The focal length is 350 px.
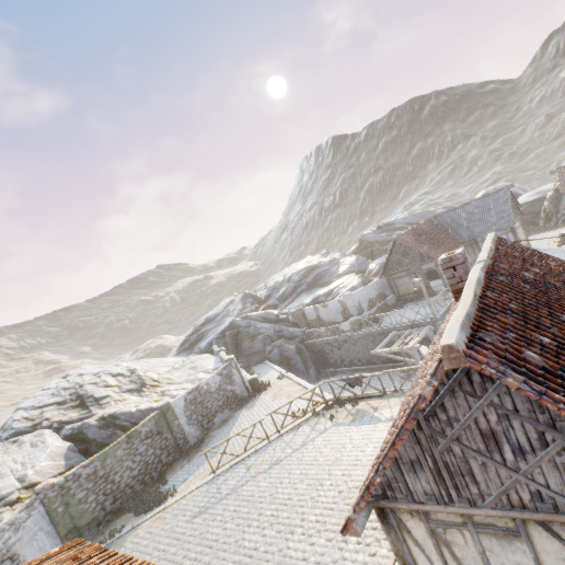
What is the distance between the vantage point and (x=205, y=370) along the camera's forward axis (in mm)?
30156

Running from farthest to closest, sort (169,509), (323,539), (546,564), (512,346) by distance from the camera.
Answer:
(169,509) > (323,539) > (546,564) > (512,346)

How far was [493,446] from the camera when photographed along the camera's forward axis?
4905 mm

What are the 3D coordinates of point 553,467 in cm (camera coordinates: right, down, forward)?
(363, 247, 453)

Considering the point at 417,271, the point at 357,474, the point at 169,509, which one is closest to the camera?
the point at 357,474

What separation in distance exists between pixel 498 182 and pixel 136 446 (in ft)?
249

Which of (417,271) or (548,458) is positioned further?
(417,271)

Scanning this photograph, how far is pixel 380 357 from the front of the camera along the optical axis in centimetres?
2815

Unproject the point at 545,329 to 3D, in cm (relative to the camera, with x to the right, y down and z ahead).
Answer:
(404, 72, 519)

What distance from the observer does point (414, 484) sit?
230 inches

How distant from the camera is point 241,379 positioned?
25.5 m

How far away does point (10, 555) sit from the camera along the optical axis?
14.2 meters

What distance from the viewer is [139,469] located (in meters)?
18.8

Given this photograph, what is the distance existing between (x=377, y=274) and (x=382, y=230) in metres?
11.8

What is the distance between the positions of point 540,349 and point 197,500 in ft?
50.5

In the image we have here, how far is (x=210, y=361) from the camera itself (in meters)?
32.2

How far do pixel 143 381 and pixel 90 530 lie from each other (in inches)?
489

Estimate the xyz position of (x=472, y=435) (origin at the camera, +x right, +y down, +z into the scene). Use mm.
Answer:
(2794, 2246, 5029)

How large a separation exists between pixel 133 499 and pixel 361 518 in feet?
52.6

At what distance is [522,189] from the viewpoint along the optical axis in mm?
49559

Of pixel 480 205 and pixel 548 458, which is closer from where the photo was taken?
pixel 548 458

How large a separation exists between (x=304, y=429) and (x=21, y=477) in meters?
13.4
